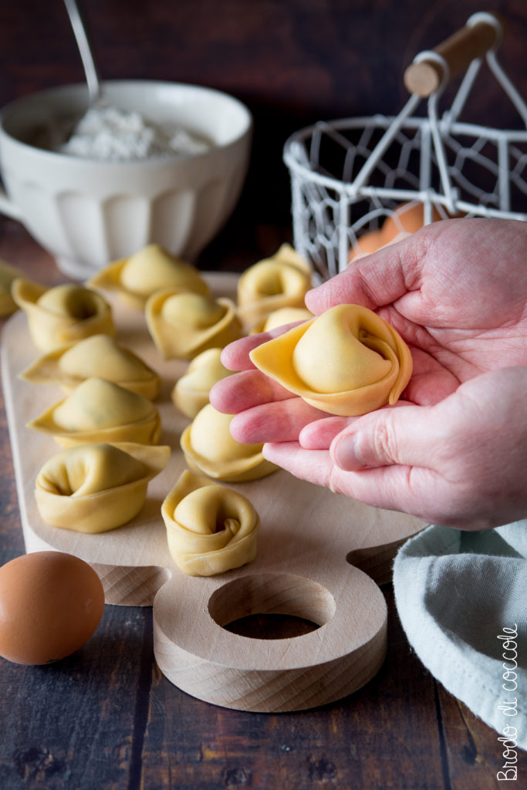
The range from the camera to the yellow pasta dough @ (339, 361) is 0.458 m.
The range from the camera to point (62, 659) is 0.441 m.
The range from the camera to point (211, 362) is 0.541 m.
